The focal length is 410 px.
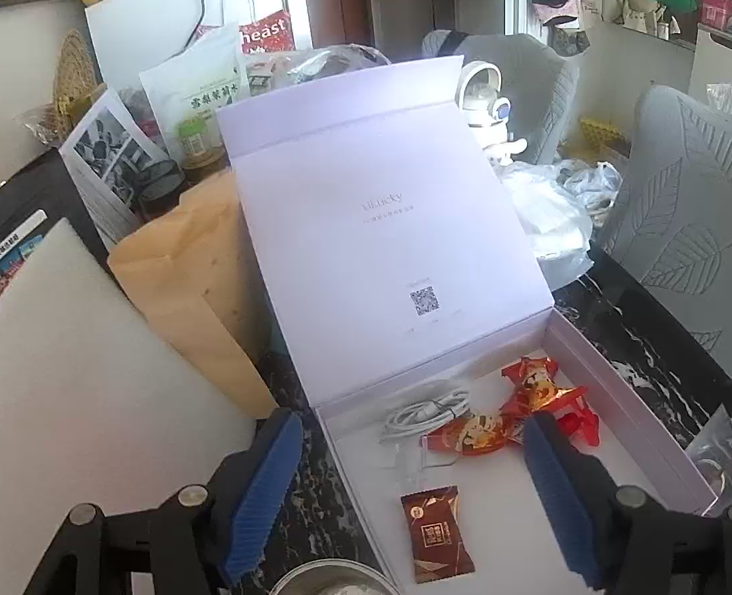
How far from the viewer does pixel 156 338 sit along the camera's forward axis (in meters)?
0.273

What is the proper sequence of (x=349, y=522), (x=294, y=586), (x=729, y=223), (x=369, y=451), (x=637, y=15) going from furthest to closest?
1. (x=637, y=15)
2. (x=729, y=223)
3. (x=369, y=451)
4. (x=349, y=522)
5. (x=294, y=586)

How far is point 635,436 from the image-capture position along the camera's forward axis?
10.26 inches

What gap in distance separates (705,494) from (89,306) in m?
0.437

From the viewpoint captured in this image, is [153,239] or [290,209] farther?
[290,209]

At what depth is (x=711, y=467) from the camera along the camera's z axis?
19.5 cm

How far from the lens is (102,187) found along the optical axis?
45.6cm

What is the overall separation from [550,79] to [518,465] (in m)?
0.529

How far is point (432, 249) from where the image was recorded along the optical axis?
329mm

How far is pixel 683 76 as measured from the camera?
4.317ft

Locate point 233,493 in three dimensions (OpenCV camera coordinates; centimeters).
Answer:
(-2.9, 4.1, 7.7)

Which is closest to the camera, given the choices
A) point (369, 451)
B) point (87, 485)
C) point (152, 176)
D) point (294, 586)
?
point (87, 485)

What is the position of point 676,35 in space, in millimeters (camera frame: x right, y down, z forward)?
(1760, -1582, 1500)

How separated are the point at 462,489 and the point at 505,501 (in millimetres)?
35

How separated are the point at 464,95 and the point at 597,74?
6.614 ft

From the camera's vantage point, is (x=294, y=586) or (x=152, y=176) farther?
(x=152, y=176)

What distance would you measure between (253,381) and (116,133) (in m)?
0.434

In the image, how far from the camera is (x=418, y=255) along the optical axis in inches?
12.86

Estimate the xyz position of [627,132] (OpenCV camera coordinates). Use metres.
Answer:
(1.433, -0.941, 1.804)

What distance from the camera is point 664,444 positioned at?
0.231 meters

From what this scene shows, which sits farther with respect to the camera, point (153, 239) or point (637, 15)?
point (637, 15)

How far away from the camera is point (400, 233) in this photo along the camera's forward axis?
33.0 centimetres

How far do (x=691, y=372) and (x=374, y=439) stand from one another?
325 mm
